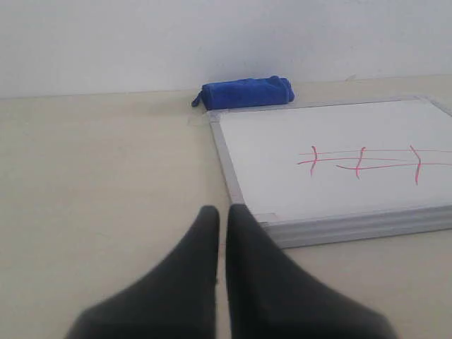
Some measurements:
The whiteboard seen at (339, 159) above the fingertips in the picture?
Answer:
yes
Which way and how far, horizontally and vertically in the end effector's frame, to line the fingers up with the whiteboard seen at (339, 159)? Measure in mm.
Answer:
153 millimeters to the right / 101 millimeters down
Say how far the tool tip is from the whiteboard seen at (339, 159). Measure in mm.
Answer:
approx. 385 millimeters
